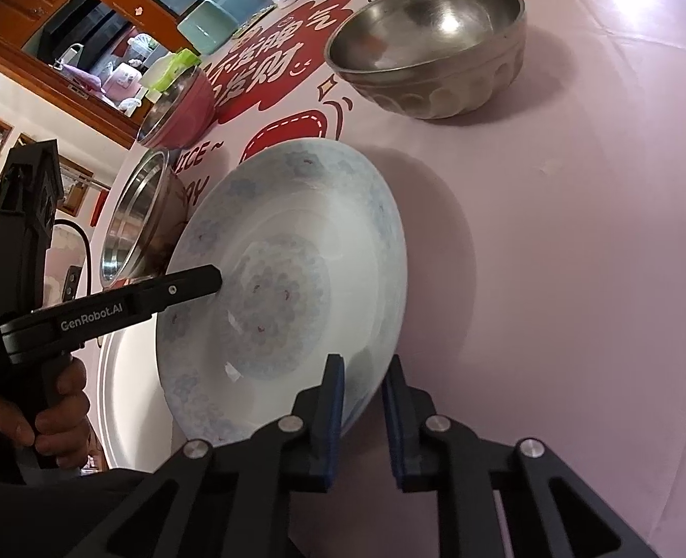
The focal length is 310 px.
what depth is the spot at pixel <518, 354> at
10.4 cm
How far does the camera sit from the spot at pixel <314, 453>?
7.1 cm
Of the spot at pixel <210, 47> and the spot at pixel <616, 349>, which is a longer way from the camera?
the spot at pixel <210, 47>
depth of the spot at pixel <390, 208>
11.9 cm
